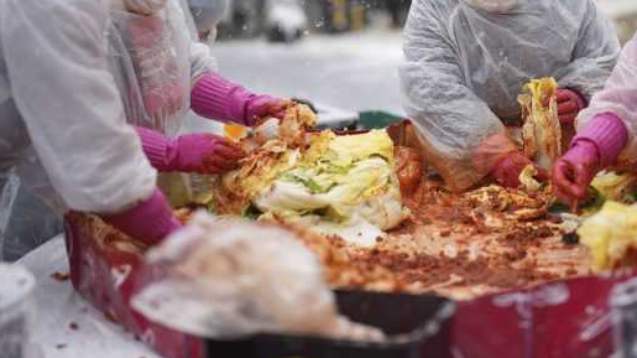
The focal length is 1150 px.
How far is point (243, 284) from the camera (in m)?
1.703
